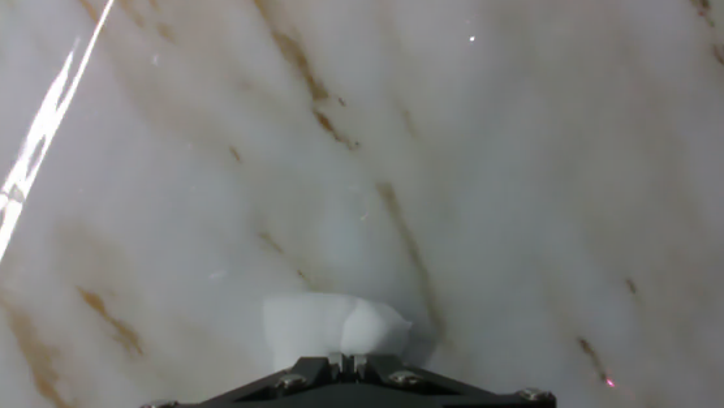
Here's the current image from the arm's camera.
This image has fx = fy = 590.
measured depth of the surface at (669, 309)	265 millimetres
depth at the surface at (116, 24)	295 millimetres
camera-to-surface at (568, 381) distance	269 millimetres
depth of the surface at (427, 9)	280 millimetres
3D distance between the surface at (669, 309) and the surface at (568, 381)	55 millimetres
3D dist the surface at (616, 335) to the surface at (427, 9)	173 millimetres
distance camera to the surface at (459, 94)	277 millimetres
